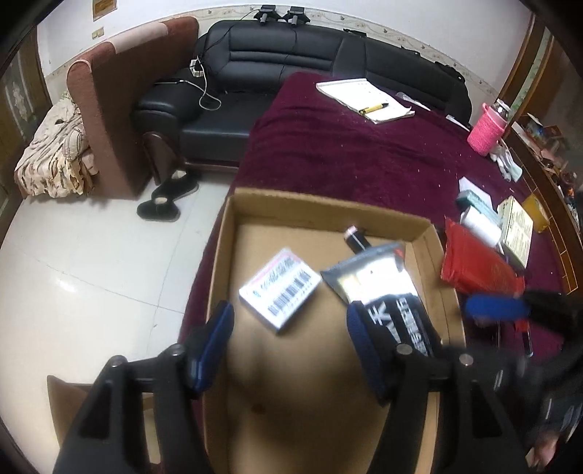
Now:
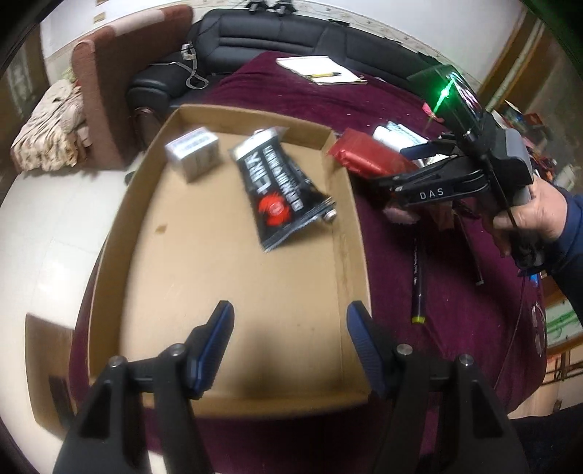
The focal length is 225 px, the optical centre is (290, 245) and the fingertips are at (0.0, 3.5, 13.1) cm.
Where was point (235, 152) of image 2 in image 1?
[341, 285]
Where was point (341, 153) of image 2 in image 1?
[456, 274]
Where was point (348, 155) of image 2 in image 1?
[462, 276]
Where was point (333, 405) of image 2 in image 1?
out of view
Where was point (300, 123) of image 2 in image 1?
[400, 218]
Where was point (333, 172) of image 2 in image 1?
[437, 286]
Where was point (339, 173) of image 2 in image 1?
[446, 292]
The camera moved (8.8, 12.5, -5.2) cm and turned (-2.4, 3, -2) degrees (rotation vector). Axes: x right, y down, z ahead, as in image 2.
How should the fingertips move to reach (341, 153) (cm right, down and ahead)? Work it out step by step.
Match in image 1: (456, 274)
Lens distortion: too large to triangulate
Estimated depth ≈ 22.6 cm
Right of the camera ≈ 5.5 cm
Down from the camera ≈ -10.0 cm
Offset = (right, down, depth) − fingertips = (5.5, -10.0, 22.6) − (0.0, 3.5, 13.1) = (5.5, -13.5, 9.5) cm
If I closed now, would that point be between the fingertips? no
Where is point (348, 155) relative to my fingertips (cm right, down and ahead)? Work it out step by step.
Match in image 1: (462, 276)
Lens distortion: too large to triangulate
Estimated depth ≈ 22.4 cm
Right of the camera ≈ 6.3 cm
Down from the camera ≈ -9.7 cm
Offset = (right, down, depth) − fingertips = (6.3, -9.7, 22.4) − (0.0, 3.5, 13.1) = (6.3, -13.2, 9.3) cm
If I closed now, would that point be between the fingertips? no
